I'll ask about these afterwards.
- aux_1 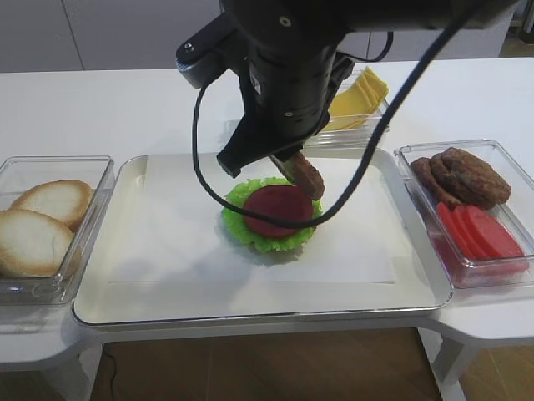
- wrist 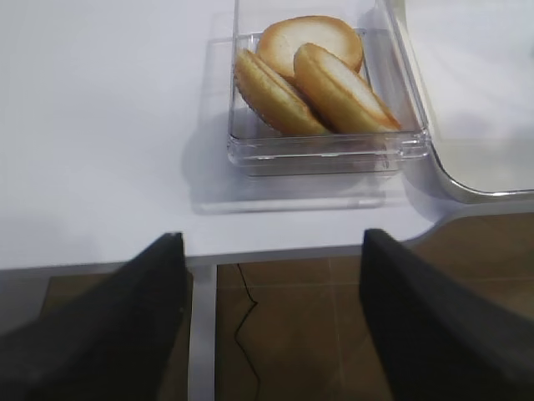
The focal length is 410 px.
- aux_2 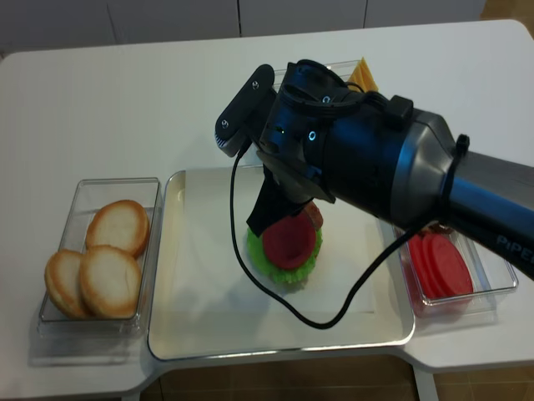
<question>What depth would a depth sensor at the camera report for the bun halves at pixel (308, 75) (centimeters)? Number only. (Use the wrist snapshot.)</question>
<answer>28.7</answer>
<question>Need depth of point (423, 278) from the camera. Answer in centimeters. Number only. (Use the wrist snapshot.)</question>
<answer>8.8</answer>
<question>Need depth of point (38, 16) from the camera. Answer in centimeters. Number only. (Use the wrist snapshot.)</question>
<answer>47.6</answer>
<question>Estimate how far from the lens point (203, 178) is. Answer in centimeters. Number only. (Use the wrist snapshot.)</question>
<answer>32.8</answer>
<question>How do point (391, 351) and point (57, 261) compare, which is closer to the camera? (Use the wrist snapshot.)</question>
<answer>point (391, 351)</answer>
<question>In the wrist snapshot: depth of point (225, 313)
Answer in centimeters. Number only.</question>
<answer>107.5</answer>
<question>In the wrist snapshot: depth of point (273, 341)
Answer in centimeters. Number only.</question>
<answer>102.8</answer>
